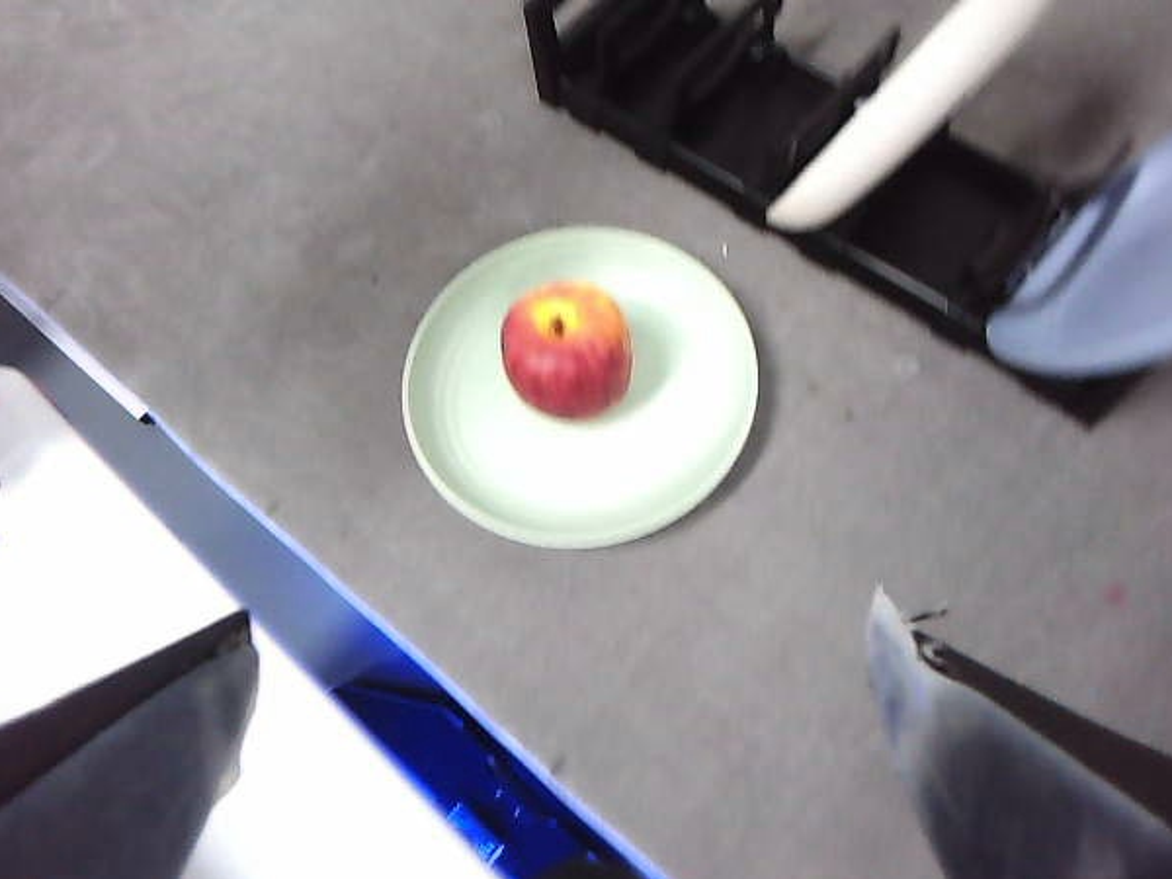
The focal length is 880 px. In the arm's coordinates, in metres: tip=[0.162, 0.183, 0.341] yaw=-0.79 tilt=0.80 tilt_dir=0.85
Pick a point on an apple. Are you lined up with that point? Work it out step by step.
Apple: at (563, 333)
Spot straight below the gripper: (611, 796)
Error right in the picture ≈ -0.021 m
Error up in the picture ≈ 0.219 m
Picture right, in the arm's axes = (cos(yaw), sin(yaw)) = (cos(-0.79), sin(-0.79)) = (0.704, -0.710)
Picture up, in the arm's axes = (-sin(yaw), cos(yaw)) = (0.710, 0.704)
Move = error right × picture right + error up × picture up = -0.021 × (0.704, -0.710) + 0.219 × (0.710, 0.704) = (0.141, 0.169) m
New position = tip + move = (0.162, 0.183) + (0.141, 0.169) = (0.303, 0.352) m
Length of the move = √(0.141² + 0.169²) = 0.220 m
Lined up (within 0.02 m)? 0.220 ≥ 0.02, so no
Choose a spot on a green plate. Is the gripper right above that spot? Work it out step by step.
Green plate: at (532, 477)
Spot straight below the gripper: (611, 796)
Error right in the picture ≈ -0.042 m
Error up in the picture ≈ 0.165 m
Picture right, in the arm's axes = (cos(yaw), sin(yaw)) = (cos(-0.79), sin(-0.79)) = (0.704, -0.710)
Picture up, in the arm's axes = (-sin(yaw), cos(yaw)) = (0.710, 0.704)
Move = error right × picture right + error up × picture up = -0.042 × (0.704, -0.710) + 0.165 × (0.710, 0.704) = (0.088, 0.146) m
New position = tip + move = (0.162, 0.183) + (0.088, 0.146) = (0.250, 0.329) m
Length of the move = √(0.088² + 0.146²) = 0.170 m
Lined up (within 0.02 m)? 0.170 ≥ 0.02, so no
